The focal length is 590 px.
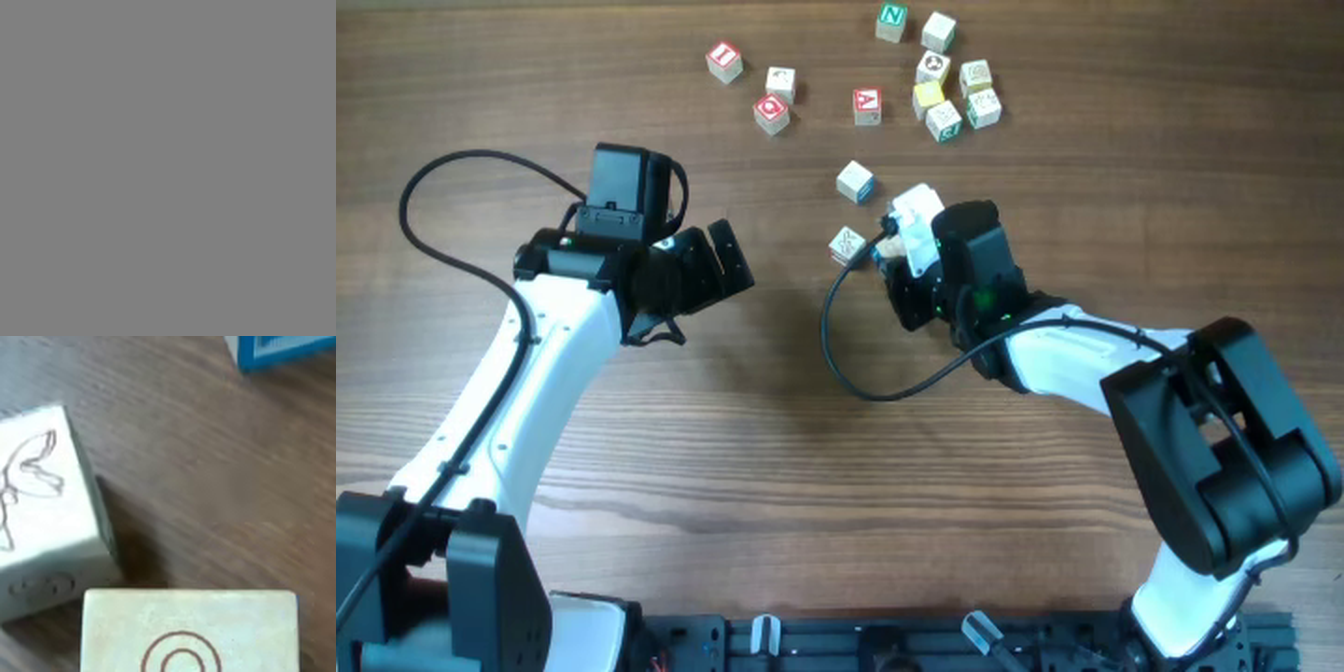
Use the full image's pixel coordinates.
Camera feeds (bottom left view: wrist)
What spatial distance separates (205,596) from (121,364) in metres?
0.09

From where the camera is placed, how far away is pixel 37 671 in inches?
4.92

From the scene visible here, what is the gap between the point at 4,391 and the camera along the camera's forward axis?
154 mm

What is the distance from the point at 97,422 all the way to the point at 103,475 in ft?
0.05

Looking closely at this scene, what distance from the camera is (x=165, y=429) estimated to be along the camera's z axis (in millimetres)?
144

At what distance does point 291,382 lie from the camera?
0.479 ft

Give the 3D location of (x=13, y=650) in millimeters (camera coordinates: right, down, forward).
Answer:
(-33, 31, 127)

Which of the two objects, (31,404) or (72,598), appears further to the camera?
(31,404)

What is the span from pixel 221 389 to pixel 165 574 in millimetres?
49

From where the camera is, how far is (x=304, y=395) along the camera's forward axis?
144mm

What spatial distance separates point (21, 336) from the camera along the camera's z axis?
16.0 cm

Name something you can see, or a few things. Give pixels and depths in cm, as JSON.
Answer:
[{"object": "fish cube", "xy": [12, 510], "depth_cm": 10.7}]

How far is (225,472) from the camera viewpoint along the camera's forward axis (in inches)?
5.45

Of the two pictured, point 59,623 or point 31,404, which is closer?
point 59,623

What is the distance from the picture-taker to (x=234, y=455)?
140 mm

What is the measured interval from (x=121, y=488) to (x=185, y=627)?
0.06 meters

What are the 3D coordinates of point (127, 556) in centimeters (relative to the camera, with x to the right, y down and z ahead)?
(-0.9, 1.2, 13.3)
